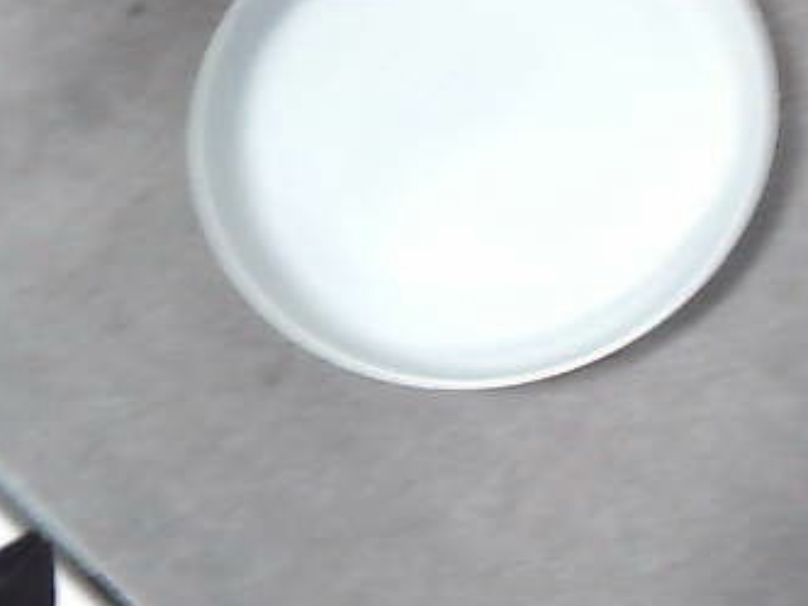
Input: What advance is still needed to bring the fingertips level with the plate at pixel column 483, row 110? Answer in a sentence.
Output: Moving straight along its axis, the tool tip reaches the level of the plate at pixel column 483, row 110 after 25.8 centimetres.
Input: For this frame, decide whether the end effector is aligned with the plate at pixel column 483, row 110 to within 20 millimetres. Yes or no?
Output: Yes.
